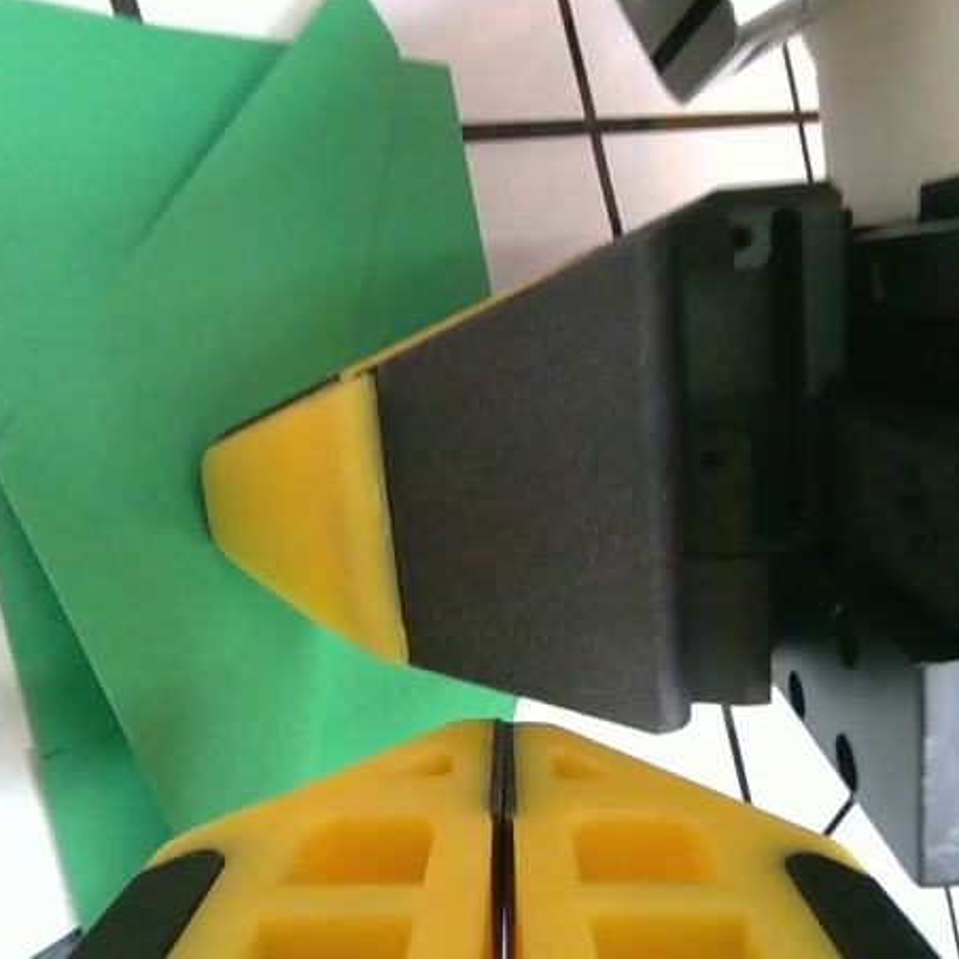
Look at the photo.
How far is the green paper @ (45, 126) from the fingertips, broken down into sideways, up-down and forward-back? 6.2 centimeters to the left, 6.2 centimeters up, 5.0 centimeters forward
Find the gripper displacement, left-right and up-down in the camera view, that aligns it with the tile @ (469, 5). 0.7 centimeters to the left, 7.9 centimeters up
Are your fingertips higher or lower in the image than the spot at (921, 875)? higher
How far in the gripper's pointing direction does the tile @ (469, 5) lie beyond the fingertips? about 11.8 centimeters
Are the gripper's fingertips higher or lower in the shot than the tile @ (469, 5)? lower
